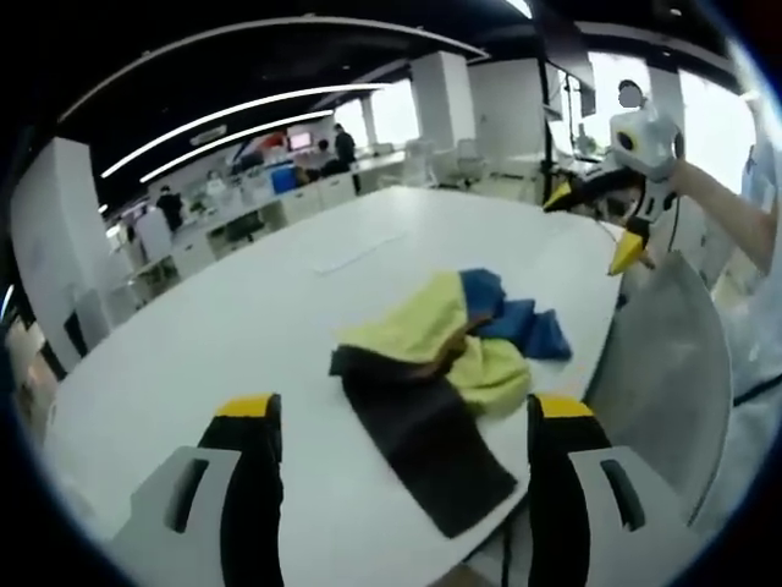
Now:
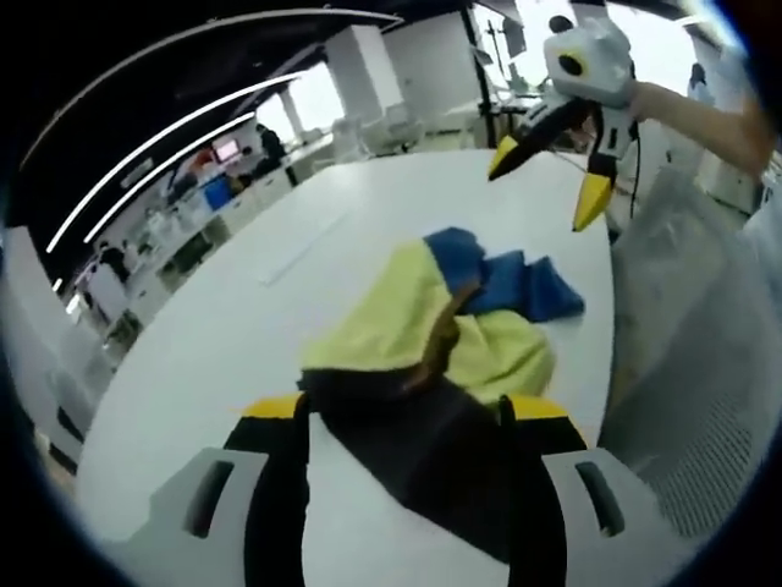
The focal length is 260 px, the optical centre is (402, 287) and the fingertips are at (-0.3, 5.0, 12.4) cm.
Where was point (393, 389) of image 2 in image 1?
[401, 375]
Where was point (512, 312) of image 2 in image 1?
[510, 343]
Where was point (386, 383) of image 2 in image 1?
[398, 369]
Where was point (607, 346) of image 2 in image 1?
[580, 390]
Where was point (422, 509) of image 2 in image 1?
[401, 471]
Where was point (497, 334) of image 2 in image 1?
[492, 355]
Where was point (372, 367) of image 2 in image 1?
[393, 356]
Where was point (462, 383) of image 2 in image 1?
[456, 384]
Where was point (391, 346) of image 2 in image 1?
[411, 345]
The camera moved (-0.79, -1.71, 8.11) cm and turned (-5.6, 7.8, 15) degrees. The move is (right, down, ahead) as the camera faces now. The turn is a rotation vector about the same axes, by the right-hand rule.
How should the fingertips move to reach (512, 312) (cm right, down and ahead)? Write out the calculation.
In image 1: (510, 343)
Lens distortion: too large to triangulate
Depth: about 24.5 cm
Right of the camera: about 11.2 cm
Down from the camera: about 2.5 cm
Offset = (right, down, depth) - fingertips = (11.2, 2.5, 24.5) - (-0.3, 5.0, 12.4) = (11.5, -2.5, 12.1) cm
Is that point where the fingertips would close? no
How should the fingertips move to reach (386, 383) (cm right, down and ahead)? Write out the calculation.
In image 1: (398, 369)
Lens distortion: small
Without the rotation = (398, 369) rotated by (5.6, -7.8, -15) degrees = (381, 345)
Shift in y = 345 - 383 = -38 px
Pixels from centre = 345 - 287 = 58 px
Depth = (focal length * move down - pixels from centre * move ahead) / shift = (260 * (-1.71) - 58 * 8.11) / (-38) = (-444.6 - 470.38) / (-38) = -914.98 / (-38) = 24.1 cm
Right of the camera: about -1.5 cm
Down from the camera: about 9.4 cm
Offset = (right, down, depth) - fingertips = (-1.5, 9.4, 24.1) - (-0.3, 5.0, 12.4) = (-1.2, 4.4, 11.7) cm
Is that point where the fingertips would close? no
